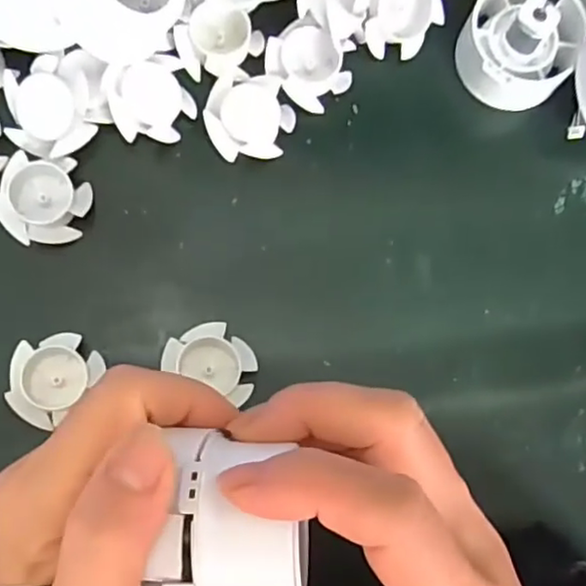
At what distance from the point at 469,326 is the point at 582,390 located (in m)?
0.06

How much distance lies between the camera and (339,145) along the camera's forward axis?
31.9cm

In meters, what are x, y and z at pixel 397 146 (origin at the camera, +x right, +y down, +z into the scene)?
(0.049, -0.066, 0.321)

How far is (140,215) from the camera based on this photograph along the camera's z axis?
0.30 meters

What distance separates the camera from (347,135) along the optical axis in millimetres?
320

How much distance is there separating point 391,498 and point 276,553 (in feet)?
0.11

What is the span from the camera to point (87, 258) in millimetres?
292

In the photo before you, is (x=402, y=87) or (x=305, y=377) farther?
(x=402, y=87)

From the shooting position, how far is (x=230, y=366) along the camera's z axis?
28.0 centimetres

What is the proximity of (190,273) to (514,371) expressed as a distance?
15.8cm

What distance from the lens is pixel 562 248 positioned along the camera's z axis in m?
0.32

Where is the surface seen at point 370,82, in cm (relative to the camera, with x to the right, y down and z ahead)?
(3.6, -9.7, 32.9)

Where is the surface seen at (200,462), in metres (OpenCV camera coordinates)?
(-0.025, 0.046, 0.161)

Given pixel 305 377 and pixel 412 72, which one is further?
pixel 412 72

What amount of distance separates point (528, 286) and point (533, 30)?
11.4 centimetres

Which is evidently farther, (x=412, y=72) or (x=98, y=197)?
(x=412, y=72)

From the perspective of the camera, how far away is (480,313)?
30.9 cm

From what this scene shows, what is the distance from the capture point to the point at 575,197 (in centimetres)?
32.9

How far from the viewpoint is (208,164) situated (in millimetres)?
310

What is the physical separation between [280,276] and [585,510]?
0.18 m
